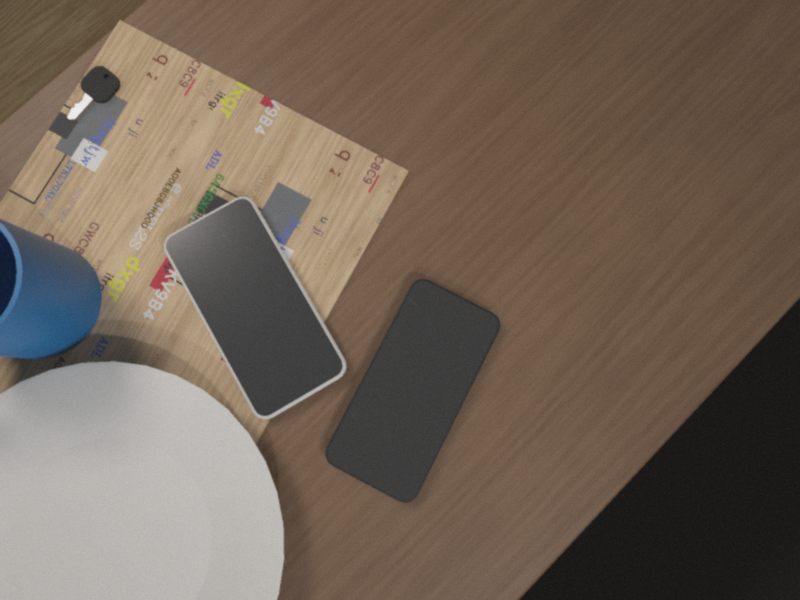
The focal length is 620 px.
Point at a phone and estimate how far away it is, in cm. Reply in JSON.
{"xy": [413, 390], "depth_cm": 43.6}
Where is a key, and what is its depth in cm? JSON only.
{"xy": [96, 89], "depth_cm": 46.6}
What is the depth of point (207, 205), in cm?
45.9
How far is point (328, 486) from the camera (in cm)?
43.4
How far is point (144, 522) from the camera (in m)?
0.42
